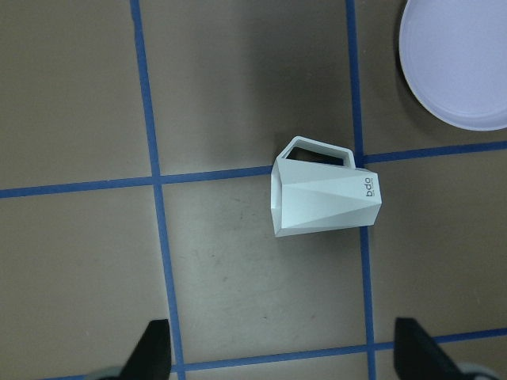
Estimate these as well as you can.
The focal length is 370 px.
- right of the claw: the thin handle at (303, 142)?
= Yes.
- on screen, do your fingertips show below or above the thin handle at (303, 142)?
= Below.
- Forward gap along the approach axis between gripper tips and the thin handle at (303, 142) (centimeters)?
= 26.6
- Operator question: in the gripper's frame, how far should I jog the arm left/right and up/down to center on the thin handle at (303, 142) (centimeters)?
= right: 4.2; up: 8.5
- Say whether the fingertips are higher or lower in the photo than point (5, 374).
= Higher.
